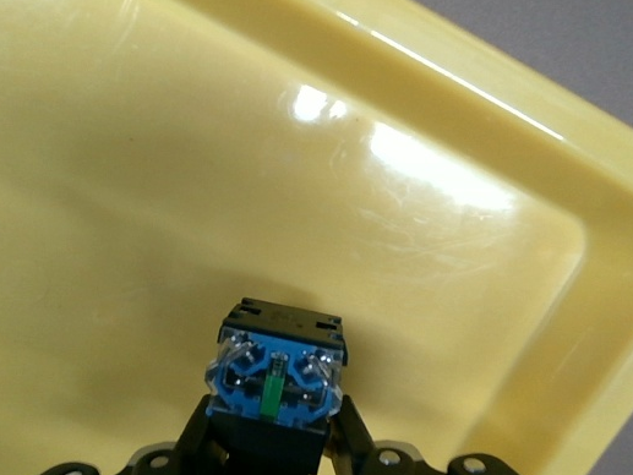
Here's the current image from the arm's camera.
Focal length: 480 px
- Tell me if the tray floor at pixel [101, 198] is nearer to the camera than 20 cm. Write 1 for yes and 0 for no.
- 1
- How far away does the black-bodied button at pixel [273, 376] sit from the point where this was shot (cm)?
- 12.4 cm
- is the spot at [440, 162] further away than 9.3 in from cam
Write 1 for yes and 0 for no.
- 0
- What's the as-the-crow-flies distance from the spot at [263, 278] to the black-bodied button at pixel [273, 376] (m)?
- 0.046 m
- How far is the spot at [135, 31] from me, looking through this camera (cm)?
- 14.7 cm
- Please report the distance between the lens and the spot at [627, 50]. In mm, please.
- 150 mm
